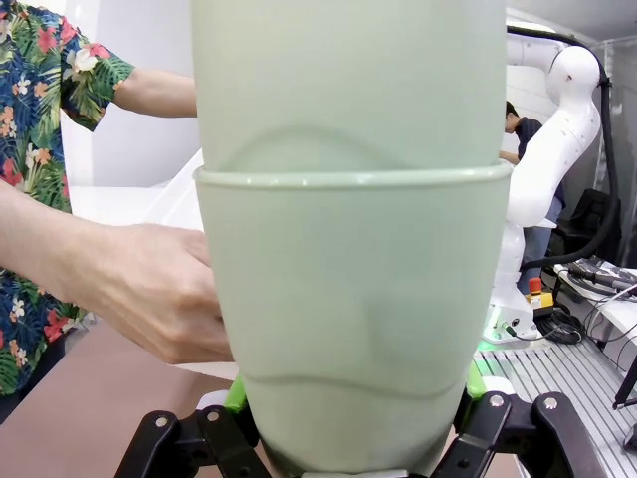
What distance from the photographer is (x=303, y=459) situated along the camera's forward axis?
8.8 cm

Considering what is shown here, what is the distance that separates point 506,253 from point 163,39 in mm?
2530

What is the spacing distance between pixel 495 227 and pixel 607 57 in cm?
407.1

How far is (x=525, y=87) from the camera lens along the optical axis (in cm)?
297.4

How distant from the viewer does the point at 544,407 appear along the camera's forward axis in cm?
8.1

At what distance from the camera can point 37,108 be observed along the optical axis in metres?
0.433

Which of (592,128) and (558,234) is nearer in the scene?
(592,128)

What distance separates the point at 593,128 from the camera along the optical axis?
0.613m

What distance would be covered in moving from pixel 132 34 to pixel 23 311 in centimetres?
200.2

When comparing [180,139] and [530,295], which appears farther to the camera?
[180,139]

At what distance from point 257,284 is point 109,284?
181 millimetres

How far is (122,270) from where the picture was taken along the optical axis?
20.2 cm

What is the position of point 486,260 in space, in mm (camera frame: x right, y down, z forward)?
(34, 3, 70)

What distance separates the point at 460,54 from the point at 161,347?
8.70 inches

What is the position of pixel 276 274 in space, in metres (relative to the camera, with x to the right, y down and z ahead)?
(-0.009, 0.005, 0.066)

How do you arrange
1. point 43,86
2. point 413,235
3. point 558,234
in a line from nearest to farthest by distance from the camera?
point 413,235 < point 43,86 < point 558,234

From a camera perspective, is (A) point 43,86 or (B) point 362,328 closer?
(B) point 362,328

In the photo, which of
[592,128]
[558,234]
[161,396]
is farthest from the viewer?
[558,234]

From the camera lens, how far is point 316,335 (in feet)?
0.229

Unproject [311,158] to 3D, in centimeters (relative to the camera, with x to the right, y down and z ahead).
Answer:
(-0.2, -1.4, 5.9)

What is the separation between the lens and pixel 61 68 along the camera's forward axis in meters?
0.468

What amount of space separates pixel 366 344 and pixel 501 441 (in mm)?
58

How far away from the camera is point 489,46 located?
54mm
